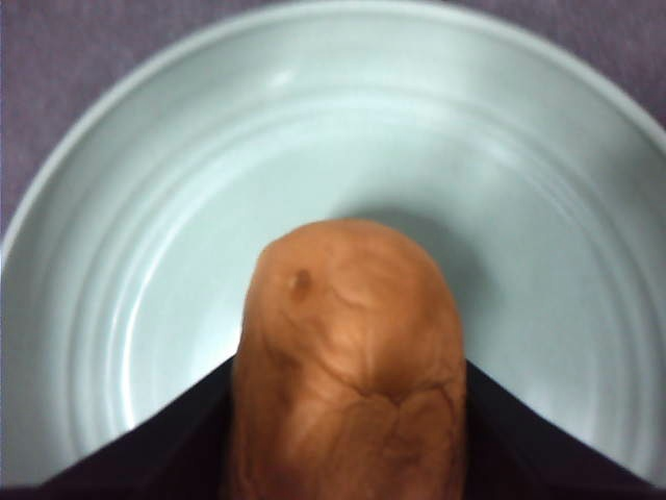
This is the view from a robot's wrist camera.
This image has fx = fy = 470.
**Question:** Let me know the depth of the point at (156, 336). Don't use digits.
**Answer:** Fourteen centimetres

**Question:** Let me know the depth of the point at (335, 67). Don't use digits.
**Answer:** Thirteen centimetres

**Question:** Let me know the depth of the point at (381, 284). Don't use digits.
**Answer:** Nine centimetres

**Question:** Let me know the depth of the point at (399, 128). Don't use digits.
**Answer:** Fourteen centimetres

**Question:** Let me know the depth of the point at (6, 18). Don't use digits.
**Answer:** Sixteen centimetres

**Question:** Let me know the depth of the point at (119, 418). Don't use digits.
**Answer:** Fourteen centimetres

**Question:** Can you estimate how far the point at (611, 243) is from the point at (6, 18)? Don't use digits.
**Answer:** Twenty centimetres

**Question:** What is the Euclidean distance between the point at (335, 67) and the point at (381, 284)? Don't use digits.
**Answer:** Seven centimetres

